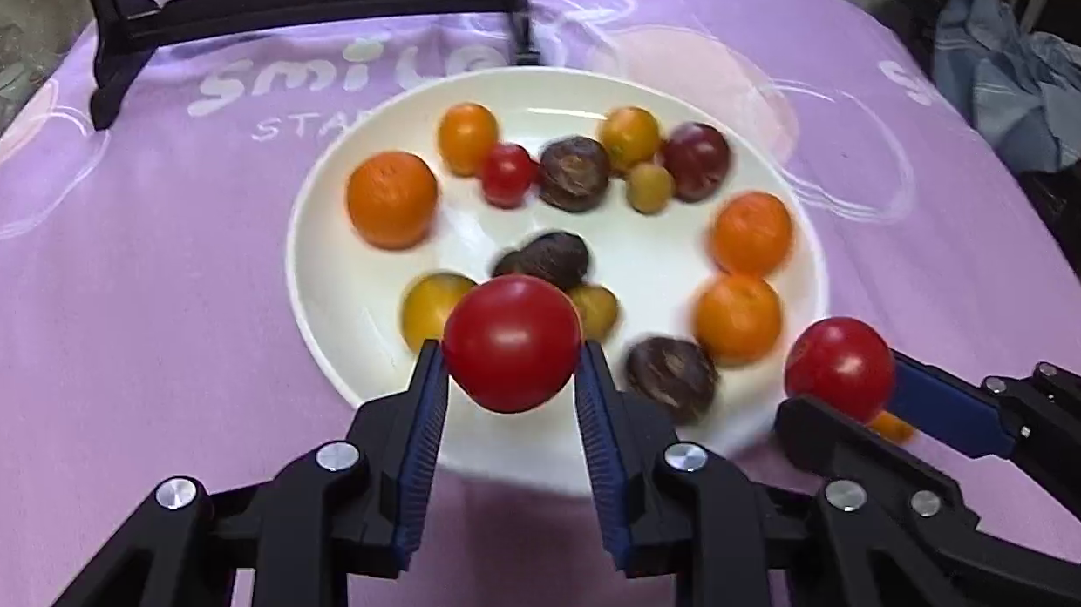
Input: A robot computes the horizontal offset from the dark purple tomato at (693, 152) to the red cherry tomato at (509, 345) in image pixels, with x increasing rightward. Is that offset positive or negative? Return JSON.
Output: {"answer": "negative"}
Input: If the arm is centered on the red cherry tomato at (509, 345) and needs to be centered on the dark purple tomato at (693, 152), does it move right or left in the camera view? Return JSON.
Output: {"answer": "right"}
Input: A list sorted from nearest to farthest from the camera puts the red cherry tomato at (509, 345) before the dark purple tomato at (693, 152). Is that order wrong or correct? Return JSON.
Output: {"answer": "correct"}
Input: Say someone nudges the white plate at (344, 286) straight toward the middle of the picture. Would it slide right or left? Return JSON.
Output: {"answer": "right"}
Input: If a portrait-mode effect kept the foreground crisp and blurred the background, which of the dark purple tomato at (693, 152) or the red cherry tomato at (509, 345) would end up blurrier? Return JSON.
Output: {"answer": "the dark purple tomato"}
